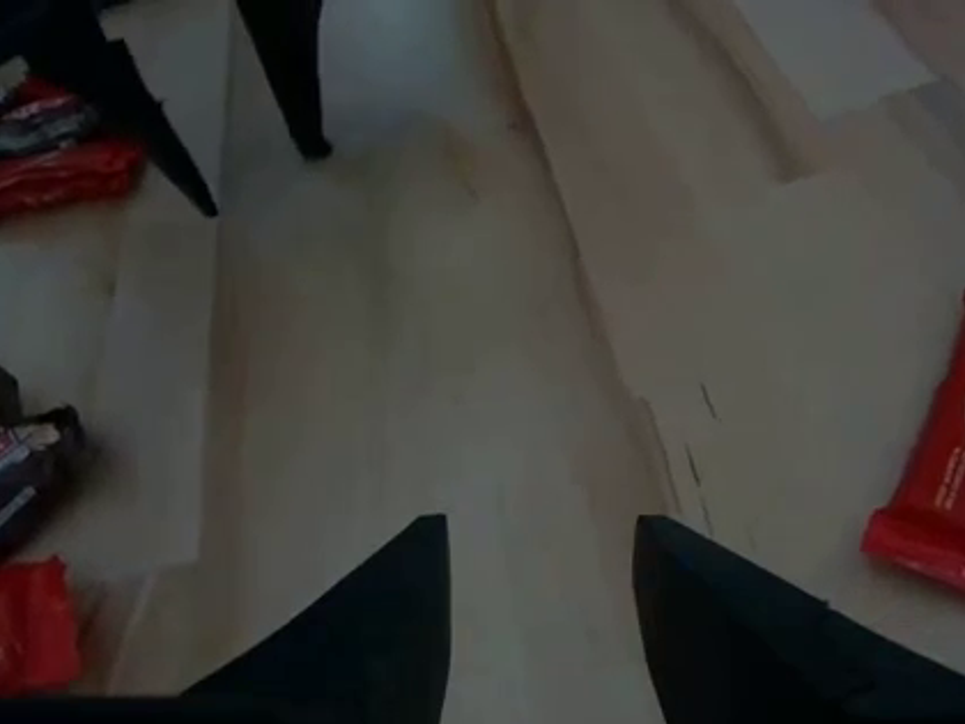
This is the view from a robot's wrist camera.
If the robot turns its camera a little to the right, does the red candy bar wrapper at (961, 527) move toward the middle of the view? Yes
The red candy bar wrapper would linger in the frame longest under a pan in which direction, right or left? Right
